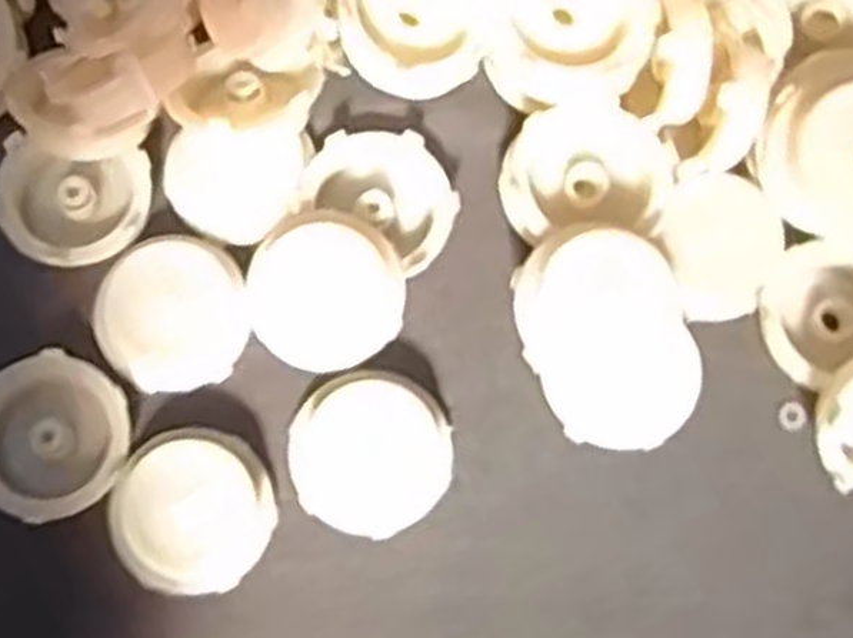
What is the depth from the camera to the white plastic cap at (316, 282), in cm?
38.9
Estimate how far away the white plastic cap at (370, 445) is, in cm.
38.1
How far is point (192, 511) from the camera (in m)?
0.366
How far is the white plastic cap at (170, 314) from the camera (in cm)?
38.7
